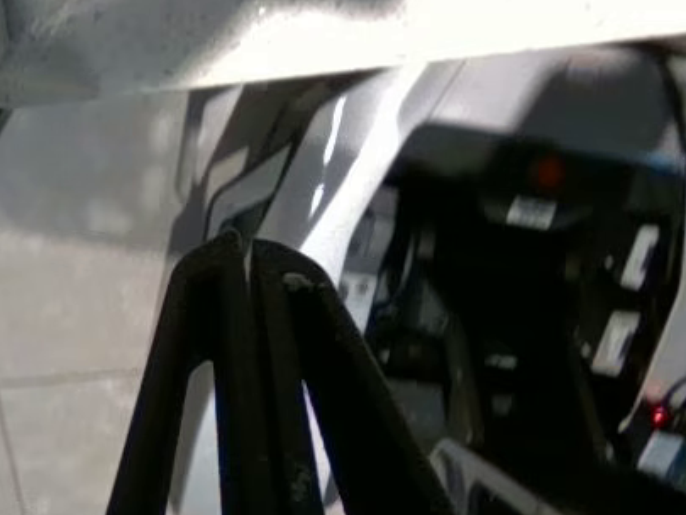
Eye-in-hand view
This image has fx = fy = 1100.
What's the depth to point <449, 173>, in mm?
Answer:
1107
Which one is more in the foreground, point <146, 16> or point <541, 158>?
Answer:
point <146, 16>
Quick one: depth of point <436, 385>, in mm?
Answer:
1070
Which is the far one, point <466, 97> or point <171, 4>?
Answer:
point <466, 97>
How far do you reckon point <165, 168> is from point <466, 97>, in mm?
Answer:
393
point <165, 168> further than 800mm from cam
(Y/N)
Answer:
Y
